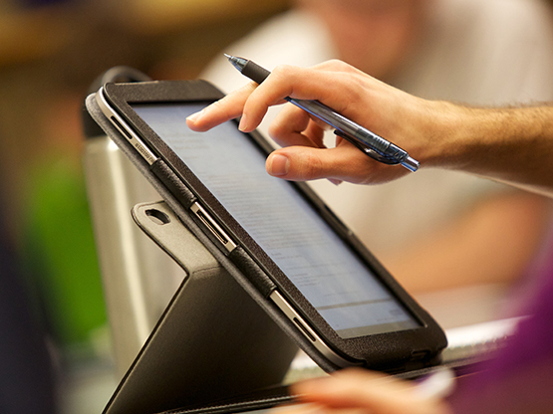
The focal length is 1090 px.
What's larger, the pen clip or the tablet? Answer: In real life, the tablet.
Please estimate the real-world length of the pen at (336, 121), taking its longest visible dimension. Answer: Roughly 13 cm at its longest.
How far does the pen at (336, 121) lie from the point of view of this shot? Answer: It's 66 cm away.
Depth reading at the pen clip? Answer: That's 67 cm.
